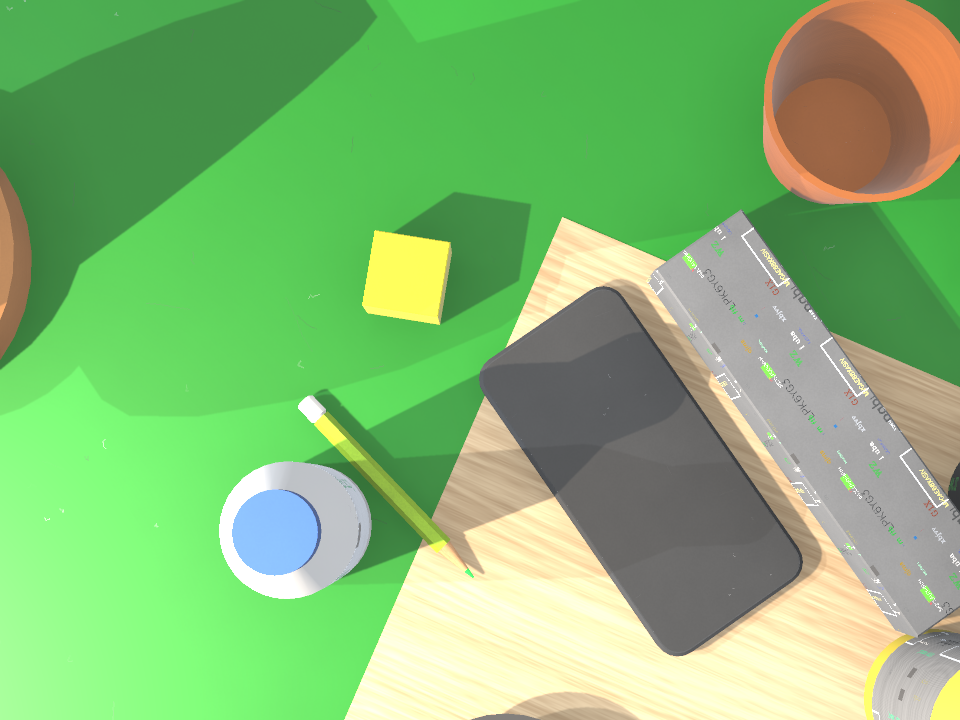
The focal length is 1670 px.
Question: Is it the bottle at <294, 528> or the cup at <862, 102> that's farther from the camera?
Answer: The more distant is the cup.

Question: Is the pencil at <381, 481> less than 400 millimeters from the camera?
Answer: no

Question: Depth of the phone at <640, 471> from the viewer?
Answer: Roughly 697 millimeters.

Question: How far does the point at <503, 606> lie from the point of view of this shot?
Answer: Close to 701 millimeters.

